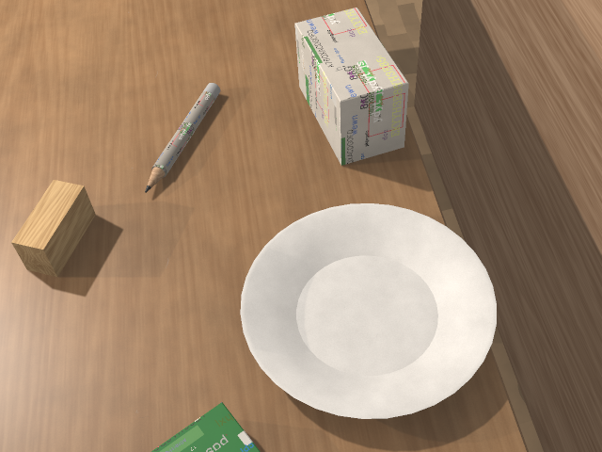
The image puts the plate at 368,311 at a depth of 57.8cm.
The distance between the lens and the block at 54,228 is 60.4cm.
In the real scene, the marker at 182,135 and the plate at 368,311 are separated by 24.9cm, point to point.
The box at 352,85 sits 63.3cm from the camera.
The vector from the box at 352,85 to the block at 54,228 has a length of 26.9cm.
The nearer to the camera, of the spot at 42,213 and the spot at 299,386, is the spot at 299,386.
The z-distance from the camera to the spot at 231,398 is 54.3cm.
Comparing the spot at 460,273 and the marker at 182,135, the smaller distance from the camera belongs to the spot at 460,273.
